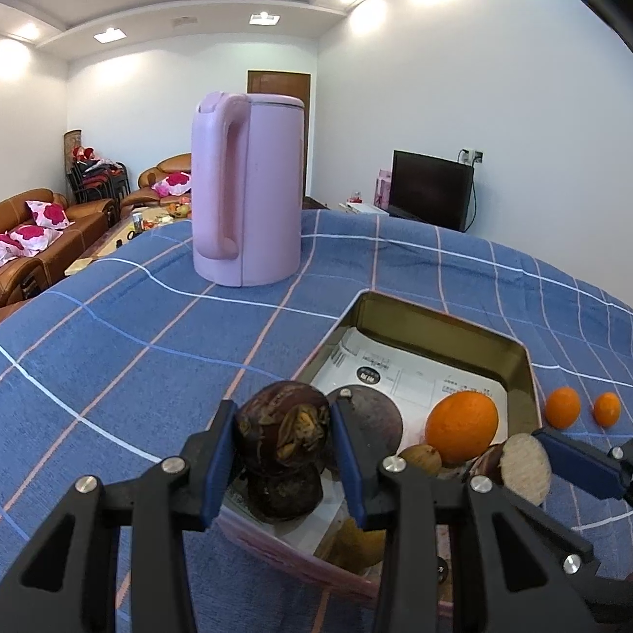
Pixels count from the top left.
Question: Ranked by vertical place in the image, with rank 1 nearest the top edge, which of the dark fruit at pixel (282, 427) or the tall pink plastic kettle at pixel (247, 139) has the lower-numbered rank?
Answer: The tall pink plastic kettle

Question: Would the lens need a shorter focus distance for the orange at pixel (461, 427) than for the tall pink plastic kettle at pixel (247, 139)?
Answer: Yes

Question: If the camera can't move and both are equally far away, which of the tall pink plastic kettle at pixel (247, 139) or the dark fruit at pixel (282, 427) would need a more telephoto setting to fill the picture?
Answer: The dark fruit

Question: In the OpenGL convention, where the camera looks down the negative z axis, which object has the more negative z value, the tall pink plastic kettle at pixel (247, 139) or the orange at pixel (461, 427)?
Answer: The tall pink plastic kettle

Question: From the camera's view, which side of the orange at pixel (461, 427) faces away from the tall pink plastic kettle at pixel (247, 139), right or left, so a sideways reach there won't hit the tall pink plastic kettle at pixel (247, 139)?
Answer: Right

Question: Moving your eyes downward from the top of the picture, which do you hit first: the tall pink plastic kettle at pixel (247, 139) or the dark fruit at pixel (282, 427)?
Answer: The tall pink plastic kettle

